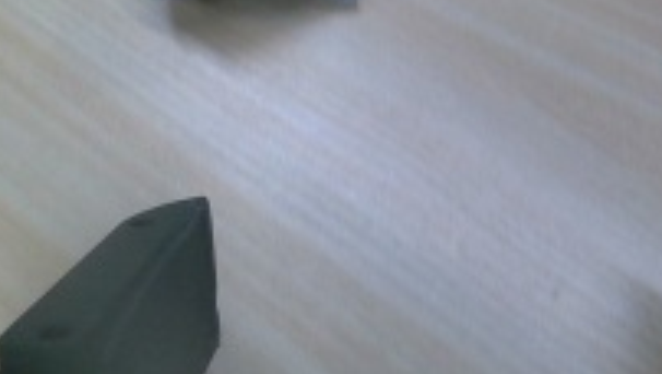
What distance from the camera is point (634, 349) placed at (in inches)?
4.46

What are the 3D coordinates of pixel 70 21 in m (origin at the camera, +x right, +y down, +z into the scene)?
(-0.054, -0.035, 0.157)

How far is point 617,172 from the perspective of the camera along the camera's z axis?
0.125 metres

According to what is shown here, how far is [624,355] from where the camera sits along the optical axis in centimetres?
11.3

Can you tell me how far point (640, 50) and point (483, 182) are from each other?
4.1 centimetres

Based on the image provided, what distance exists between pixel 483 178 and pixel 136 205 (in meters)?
0.065

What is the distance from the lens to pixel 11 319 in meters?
0.133

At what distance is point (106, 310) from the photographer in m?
0.071

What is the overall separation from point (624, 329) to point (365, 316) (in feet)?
0.144

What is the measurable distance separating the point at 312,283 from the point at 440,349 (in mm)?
25

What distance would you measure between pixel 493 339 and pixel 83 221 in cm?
7.8

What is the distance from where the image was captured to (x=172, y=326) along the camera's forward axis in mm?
84

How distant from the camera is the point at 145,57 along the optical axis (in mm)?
150

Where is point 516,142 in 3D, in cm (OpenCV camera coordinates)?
(3.5, -0.8, 13.0)

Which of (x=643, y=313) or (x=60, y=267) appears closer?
(x=643, y=313)

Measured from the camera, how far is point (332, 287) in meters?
0.126

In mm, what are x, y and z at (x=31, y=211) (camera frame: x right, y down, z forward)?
(-56, 5, 141)

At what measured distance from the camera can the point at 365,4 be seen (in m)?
0.147

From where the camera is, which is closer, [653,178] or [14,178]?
[653,178]

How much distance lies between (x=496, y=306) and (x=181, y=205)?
0.056m
